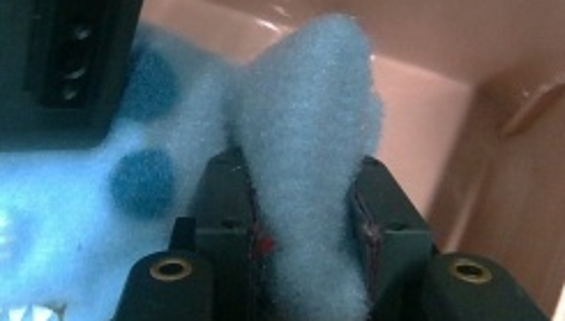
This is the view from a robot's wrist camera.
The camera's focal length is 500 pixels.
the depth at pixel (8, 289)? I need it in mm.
about 95 mm
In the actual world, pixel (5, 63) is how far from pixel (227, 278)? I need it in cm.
about 4.8 cm
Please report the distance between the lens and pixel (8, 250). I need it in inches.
about 3.9 in
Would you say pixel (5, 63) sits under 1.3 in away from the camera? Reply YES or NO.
NO
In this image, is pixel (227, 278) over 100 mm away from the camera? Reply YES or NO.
NO
